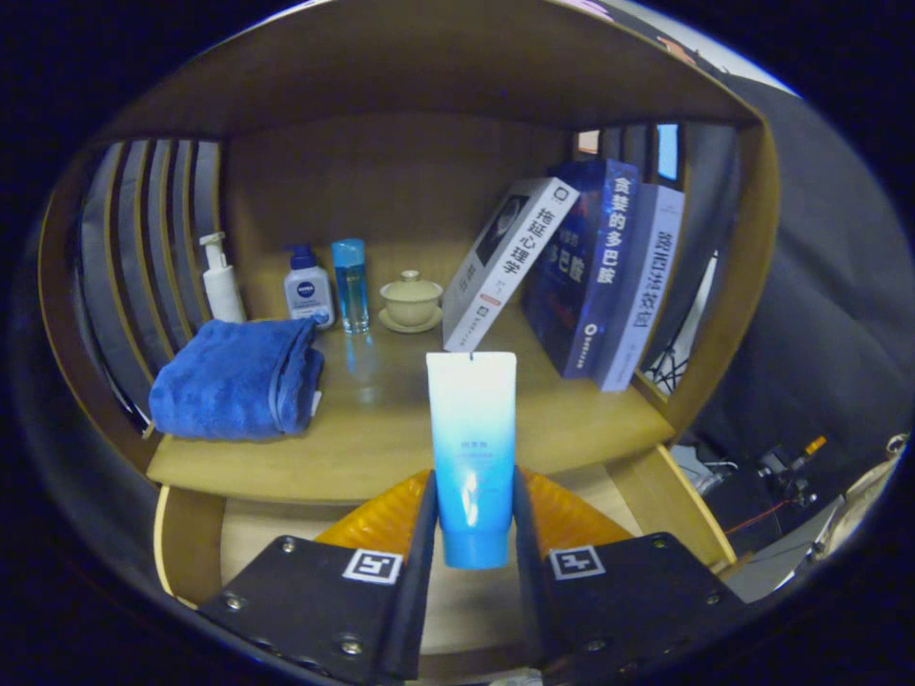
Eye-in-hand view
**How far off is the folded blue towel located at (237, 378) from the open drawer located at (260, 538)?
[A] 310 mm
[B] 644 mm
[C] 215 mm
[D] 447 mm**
[C]

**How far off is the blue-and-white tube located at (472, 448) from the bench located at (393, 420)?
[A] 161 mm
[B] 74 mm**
[A]

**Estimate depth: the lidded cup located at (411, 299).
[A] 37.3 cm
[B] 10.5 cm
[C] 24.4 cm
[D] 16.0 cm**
[A]

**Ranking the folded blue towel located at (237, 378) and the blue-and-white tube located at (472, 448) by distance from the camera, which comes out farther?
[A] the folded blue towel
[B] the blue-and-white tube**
[A]

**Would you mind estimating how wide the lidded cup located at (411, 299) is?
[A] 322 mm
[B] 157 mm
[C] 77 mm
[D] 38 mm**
[C]

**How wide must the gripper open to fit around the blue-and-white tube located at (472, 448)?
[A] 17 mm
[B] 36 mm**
[B]

